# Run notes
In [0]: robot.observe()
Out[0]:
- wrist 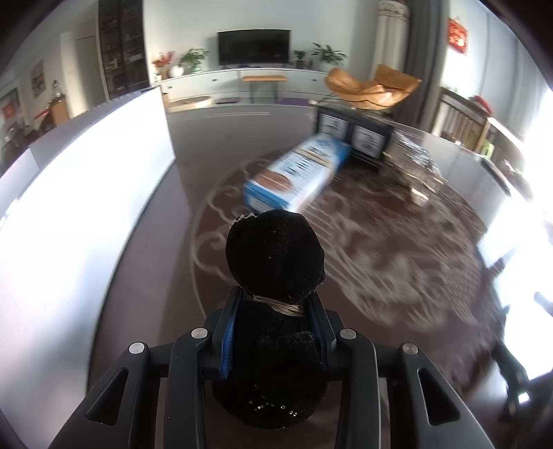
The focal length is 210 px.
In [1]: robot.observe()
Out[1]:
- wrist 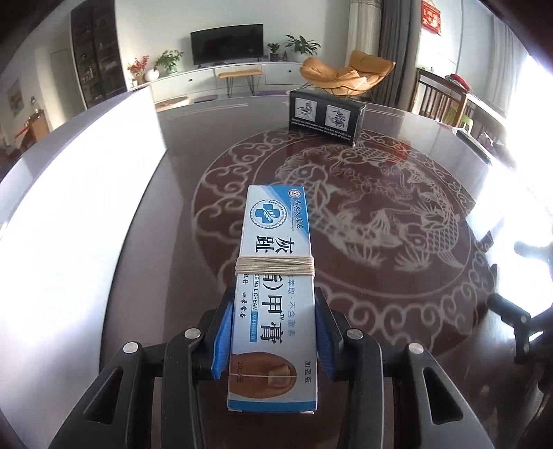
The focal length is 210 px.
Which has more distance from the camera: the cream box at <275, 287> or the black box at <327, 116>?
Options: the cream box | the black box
the black box

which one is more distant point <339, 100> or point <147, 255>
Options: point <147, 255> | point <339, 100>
point <339, 100>

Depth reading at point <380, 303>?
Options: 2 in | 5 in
5 in

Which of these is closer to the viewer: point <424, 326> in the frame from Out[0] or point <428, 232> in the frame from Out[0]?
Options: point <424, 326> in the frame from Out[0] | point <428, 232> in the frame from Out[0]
point <424, 326> in the frame from Out[0]

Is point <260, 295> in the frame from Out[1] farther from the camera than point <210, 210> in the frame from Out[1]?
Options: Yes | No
No

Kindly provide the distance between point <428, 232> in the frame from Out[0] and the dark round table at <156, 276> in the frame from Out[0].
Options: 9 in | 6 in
9 in

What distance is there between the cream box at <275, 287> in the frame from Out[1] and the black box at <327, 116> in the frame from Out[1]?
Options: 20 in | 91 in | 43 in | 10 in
10 in

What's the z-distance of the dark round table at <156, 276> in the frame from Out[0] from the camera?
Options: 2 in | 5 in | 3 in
5 in

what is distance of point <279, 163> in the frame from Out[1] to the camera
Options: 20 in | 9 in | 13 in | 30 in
9 in

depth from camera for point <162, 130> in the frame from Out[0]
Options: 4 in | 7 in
7 in

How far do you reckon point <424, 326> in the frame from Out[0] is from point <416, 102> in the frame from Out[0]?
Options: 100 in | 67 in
100 in

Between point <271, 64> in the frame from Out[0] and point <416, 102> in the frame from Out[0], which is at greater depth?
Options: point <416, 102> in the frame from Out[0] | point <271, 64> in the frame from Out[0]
point <271, 64> in the frame from Out[0]

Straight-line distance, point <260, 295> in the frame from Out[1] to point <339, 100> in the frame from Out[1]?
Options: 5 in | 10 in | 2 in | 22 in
10 in

